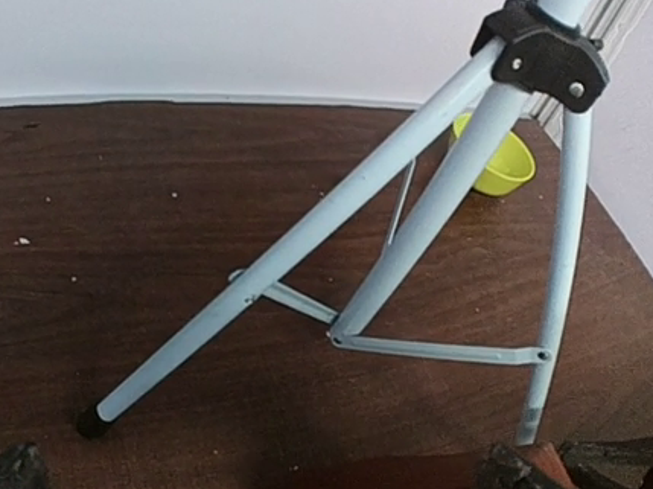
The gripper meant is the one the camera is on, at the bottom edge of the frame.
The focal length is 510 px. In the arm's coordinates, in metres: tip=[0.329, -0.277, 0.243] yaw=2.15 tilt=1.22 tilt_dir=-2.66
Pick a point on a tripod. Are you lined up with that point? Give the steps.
Tripod: pixel (528, 49)
Spot straight below the gripper: below the image
Offset right in the image: about 0.091 m
Offset up in the image: about 0.135 m
Image right, in the arm's axes = (cos(yaw), sin(yaw)) = (cos(2.15), sin(2.15)) = (-0.547, 0.837)
Image up, in the arm's axes = (-sin(yaw), cos(yaw)) = (-0.837, -0.547)
Move = offset right * image right + offset up * image up = 0.091 * (-0.547, 0.837) + 0.135 * (-0.837, -0.547) = (-0.163, 0.002) m
New position = tip + move = (0.329, -0.277) + (-0.163, 0.002) = (0.166, -0.275) m
Length of the move = sqrt((-0.163)^2 + 0.002^2) = 0.163 m
Lined up (within 0.02 m)? 0.163 >= 0.02, so no
